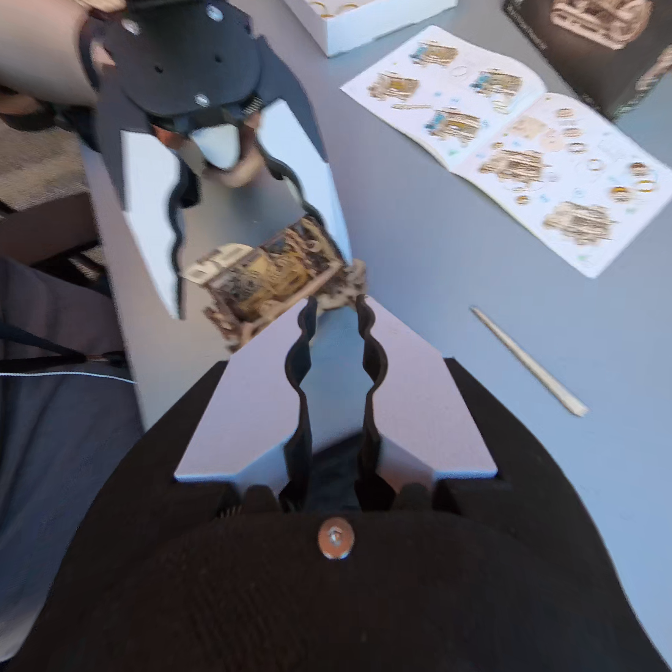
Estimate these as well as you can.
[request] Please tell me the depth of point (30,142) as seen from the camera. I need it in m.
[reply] 1.300 metres
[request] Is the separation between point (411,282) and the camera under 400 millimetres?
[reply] Yes
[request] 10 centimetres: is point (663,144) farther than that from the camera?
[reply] Yes
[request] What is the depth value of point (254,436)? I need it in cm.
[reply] 7.3 centimetres
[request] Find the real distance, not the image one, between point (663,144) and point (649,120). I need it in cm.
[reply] 3.1 centimetres
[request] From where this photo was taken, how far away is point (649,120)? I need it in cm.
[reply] 28.0 centimetres
